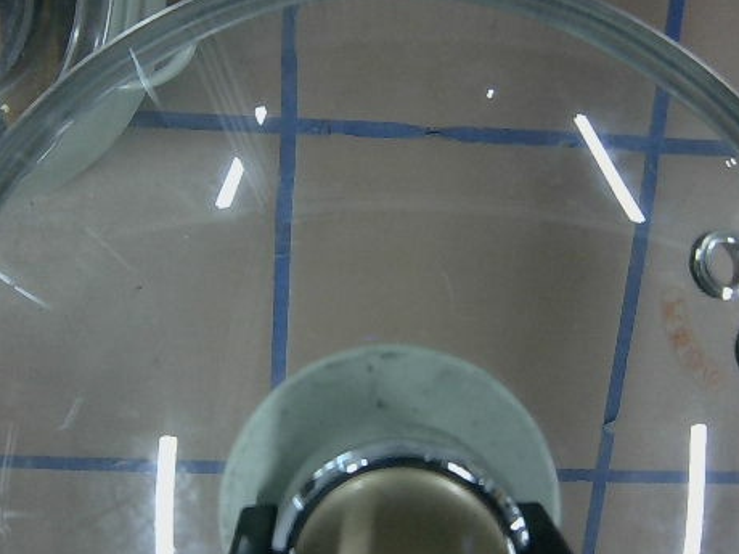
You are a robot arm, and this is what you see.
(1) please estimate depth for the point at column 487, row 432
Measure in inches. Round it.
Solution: ~6in
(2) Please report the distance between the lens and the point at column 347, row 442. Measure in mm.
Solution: ~138mm
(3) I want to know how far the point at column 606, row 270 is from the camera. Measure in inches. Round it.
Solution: ~20in
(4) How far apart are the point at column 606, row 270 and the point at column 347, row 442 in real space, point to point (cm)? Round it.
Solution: ~40cm
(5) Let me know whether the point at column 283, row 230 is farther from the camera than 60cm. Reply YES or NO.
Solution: NO
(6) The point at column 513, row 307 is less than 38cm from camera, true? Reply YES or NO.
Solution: NO
